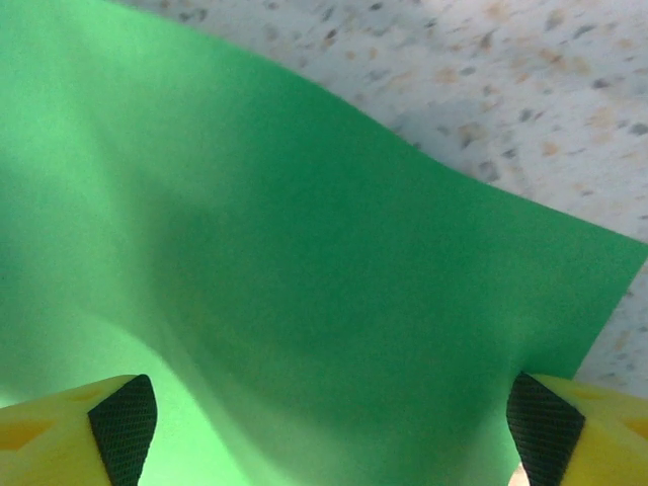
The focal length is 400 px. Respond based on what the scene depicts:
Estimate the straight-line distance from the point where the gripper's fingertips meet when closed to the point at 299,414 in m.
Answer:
0.02

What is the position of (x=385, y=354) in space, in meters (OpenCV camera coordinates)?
(0.015, 0.027, 0.098)

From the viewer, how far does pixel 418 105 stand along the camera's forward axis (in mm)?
84

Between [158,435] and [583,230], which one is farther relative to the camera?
[158,435]

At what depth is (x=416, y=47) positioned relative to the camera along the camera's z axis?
82 mm

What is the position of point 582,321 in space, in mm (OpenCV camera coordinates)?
(57, 16, 86)

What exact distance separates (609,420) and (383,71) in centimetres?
7.8

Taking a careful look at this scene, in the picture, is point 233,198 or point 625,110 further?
point 233,198

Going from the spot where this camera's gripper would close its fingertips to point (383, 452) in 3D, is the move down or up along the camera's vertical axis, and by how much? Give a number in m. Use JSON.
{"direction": "down", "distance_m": 0.019}

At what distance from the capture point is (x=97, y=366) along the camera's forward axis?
11.9cm

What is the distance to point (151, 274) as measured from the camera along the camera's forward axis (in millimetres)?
108

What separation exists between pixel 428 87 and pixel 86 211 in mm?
94

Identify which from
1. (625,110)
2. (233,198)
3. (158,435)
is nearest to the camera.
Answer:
(625,110)

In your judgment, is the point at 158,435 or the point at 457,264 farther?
the point at 158,435

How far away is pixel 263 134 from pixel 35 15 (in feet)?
0.22

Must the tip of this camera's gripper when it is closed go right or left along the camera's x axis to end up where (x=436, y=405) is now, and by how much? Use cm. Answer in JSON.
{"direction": "right", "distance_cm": 2.6}

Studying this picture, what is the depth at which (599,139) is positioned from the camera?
7.8cm

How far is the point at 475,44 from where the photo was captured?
0.261ft

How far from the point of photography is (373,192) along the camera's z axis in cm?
9.0

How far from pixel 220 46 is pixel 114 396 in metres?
0.08

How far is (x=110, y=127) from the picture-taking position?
0.10m

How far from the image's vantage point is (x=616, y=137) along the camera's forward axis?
0.08 m

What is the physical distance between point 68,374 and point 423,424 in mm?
107

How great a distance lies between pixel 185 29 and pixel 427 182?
66 millimetres

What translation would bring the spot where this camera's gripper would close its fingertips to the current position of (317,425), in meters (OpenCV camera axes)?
(-0.004, 0.013, 0.013)

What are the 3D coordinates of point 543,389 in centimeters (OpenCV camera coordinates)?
(4.4, 2.9, 8.0)

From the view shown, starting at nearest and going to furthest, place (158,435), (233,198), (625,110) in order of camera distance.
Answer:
(625,110) → (233,198) → (158,435)
